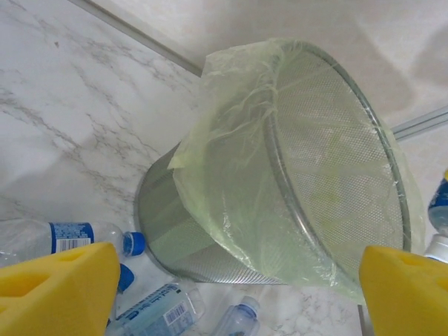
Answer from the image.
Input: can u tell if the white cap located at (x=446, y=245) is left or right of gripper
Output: right
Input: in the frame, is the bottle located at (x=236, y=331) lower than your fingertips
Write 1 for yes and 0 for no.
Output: 1
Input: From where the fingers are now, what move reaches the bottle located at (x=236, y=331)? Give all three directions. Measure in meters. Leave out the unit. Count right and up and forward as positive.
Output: [-0.005, -0.381, 0.205]
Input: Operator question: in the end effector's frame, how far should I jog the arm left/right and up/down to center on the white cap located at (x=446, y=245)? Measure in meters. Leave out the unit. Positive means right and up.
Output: [0.201, -0.131]
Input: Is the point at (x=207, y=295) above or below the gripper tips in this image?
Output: below
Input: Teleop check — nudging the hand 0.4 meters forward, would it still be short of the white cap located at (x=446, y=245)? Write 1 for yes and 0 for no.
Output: 0
